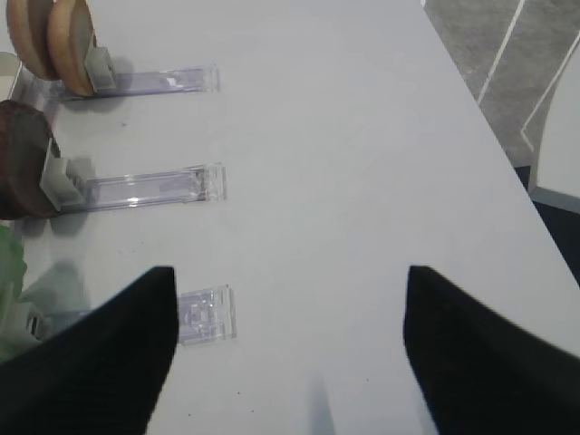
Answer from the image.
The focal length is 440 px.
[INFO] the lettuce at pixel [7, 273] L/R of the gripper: Left
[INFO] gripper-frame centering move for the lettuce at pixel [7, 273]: 183 mm left and 79 mm down
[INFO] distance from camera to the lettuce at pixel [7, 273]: 288 mm
